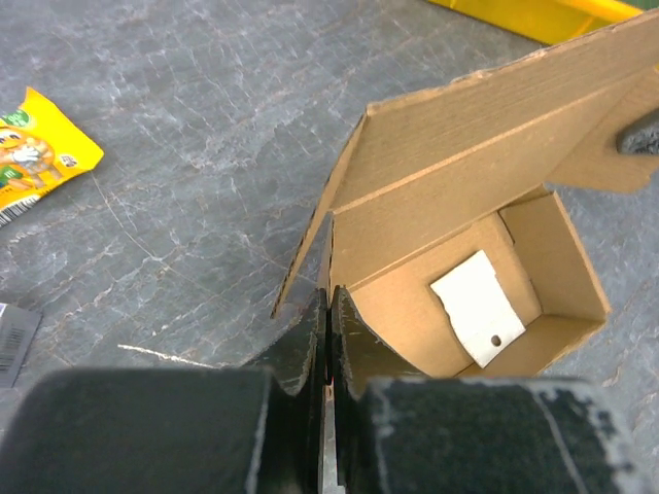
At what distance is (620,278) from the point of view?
0.33m

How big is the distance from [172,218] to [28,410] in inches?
10.23

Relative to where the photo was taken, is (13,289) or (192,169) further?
(192,169)

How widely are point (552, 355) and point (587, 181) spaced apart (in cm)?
11.2

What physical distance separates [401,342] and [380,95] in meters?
0.21

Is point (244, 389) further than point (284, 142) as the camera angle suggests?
No

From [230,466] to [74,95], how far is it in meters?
0.34

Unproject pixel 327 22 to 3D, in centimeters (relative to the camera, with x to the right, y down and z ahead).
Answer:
(-0.7, -20.3, 36.1)

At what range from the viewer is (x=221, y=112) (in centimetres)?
30.9

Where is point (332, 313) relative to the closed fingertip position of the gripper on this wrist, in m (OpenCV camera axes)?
(0.001, 0.000, -0.027)

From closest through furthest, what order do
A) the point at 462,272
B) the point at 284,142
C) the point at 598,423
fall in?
the point at 598,423, the point at 462,272, the point at 284,142

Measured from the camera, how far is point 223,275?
27.0 cm

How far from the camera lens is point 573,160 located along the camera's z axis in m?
0.23

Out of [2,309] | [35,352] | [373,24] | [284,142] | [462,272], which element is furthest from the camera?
[373,24]

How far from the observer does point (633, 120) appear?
205mm

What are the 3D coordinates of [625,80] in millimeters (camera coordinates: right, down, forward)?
(125, -72, 173)

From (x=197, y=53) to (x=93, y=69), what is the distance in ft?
0.25

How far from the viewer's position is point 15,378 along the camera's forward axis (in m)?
0.23

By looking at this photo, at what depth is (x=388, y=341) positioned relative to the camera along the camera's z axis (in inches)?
10.45

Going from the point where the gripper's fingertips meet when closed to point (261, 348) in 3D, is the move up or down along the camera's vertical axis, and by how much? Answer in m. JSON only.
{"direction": "down", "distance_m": 0.045}

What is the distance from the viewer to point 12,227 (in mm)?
253

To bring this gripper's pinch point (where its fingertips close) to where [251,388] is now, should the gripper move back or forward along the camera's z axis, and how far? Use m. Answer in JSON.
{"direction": "back", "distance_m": 0.116}

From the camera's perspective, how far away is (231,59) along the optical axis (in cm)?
32.7

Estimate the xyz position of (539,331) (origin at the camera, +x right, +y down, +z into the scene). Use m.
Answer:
(0.145, 0.060, 0.286)

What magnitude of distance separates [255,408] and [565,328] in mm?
297

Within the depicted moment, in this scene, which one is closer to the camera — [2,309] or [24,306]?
[2,309]

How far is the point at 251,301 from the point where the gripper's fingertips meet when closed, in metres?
0.13
